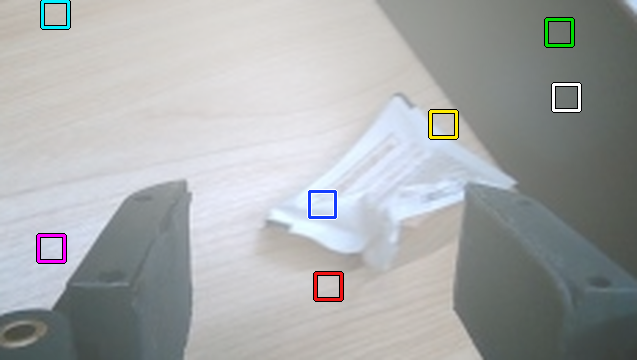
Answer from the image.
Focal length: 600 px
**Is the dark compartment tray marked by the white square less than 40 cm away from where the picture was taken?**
yes

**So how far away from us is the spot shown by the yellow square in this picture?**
19.0 cm

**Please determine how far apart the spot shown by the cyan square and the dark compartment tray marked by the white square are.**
14.3 cm

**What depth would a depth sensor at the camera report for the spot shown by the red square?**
15.5 cm

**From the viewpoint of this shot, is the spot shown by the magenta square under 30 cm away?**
yes

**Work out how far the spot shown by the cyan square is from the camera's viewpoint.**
16.9 cm

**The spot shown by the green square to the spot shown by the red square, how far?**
8.6 cm

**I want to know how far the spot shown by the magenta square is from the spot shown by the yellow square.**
12.0 cm

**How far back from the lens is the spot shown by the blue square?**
15.1 cm

